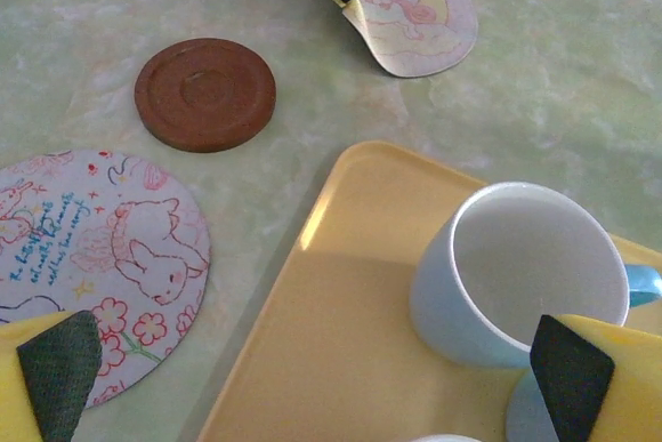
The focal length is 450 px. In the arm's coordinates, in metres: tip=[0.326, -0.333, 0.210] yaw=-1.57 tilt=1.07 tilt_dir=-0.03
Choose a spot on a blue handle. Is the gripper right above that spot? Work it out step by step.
Blue handle: pixel (645, 284)
Where the gripper would land: (289, 393)
Error right in the image: about 0.167 m
Error up in the image: about 0.044 m
Image right, in the arm's axes = (cos(yaw), sin(yaw)) = (cos(-1.57), sin(-1.57)) = (0.001, -1.000)
Image up, in the arm's axes = (-sin(yaw), cos(yaw)) = (1.000, 0.001)
Move = error right * image right + error up * image up = 0.167 * (0.001, -1.000) + 0.044 * (1.000, 0.001) = (0.044, -0.167) m
Target = tip + move = (0.326, -0.333) + (0.044, -0.167) = (0.370, -0.500) m
Length of the move = sqrt(0.044^2 + (-0.167)^2) = 0.173 m
Lined up (within 0.02 m)? 0.173 >= 0.02, so no
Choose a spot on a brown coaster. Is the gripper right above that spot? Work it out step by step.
Brown coaster: pixel (206, 94)
Where the gripper would land: (289, 393)
Error right in the image: about -0.076 m
Error up in the image: about 0.211 m
Image right, in the arm's axes = (cos(yaw), sin(yaw)) = (cos(-1.57), sin(-1.57)) = (0.001, -1.000)
Image up, in the arm's axes = (-sin(yaw), cos(yaw)) = (1.000, 0.001)
Move = error right * image right + error up * image up = -0.076 * (0.001, -1.000) + 0.211 * (1.000, 0.001) = (0.211, 0.076) m
Target = tip + move = (0.326, -0.333) + (0.211, 0.076) = (0.537, -0.257) m
Length of the move = sqrt(0.211^2 + 0.076^2) = 0.224 m
Lined up (within 0.02 m)? 0.224 >= 0.02, so no
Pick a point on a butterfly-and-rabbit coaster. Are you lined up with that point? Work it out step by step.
Butterfly-and-rabbit coaster: pixel (69, 259)
Where the gripper would land: (289, 393)
Error right in the image: about -0.146 m
Error up in the image: about 0.073 m
Image right, in the arm's axes = (cos(yaw), sin(yaw)) = (cos(-1.57), sin(-1.57)) = (0.001, -1.000)
Image up, in the arm's axes = (-sin(yaw), cos(yaw)) = (1.000, 0.001)
Move = error right * image right + error up * image up = -0.146 * (0.001, -1.000) + 0.073 * (1.000, 0.001) = (0.073, 0.146) m
Target = tip + move = (0.326, -0.333) + (0.073, 0.146) = (0.399, -0.187) m
Length of the move = sqrt(0.073^2 + 0.146^2) = 0.163 m
Lined up (within 0.02 m)? 0.163 >= 0.02, so no
